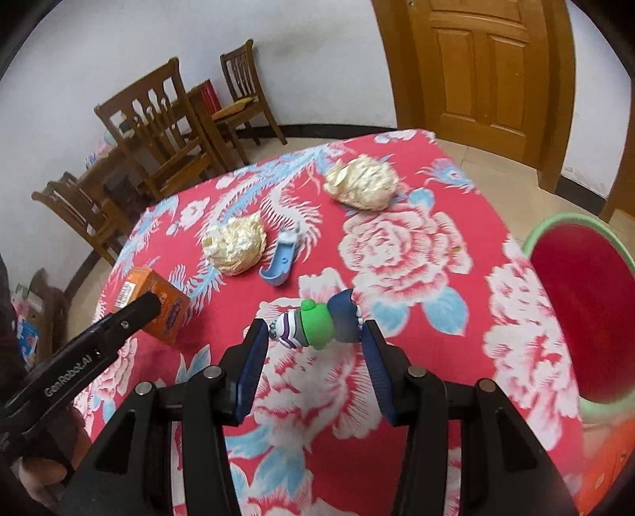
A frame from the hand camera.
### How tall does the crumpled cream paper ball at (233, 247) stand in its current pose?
46 millimeters

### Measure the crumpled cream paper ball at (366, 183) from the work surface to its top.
53 millimeters

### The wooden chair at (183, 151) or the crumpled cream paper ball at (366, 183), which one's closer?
The crumpled cream paper ball

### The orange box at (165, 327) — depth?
161 millimeters

